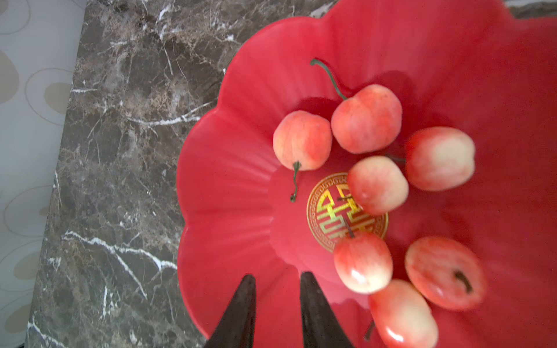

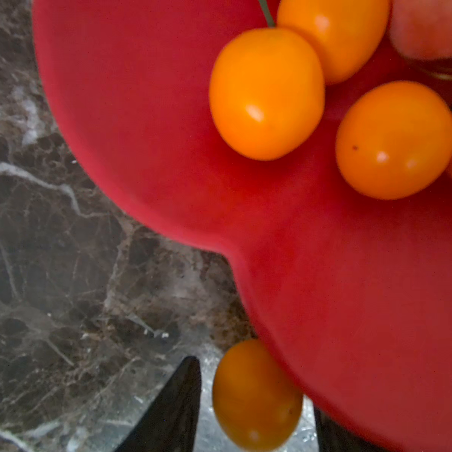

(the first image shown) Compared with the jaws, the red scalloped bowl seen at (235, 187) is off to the left.
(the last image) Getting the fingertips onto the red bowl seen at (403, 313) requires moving 1.6 in right, 1.4 in up and 0.4 in back.
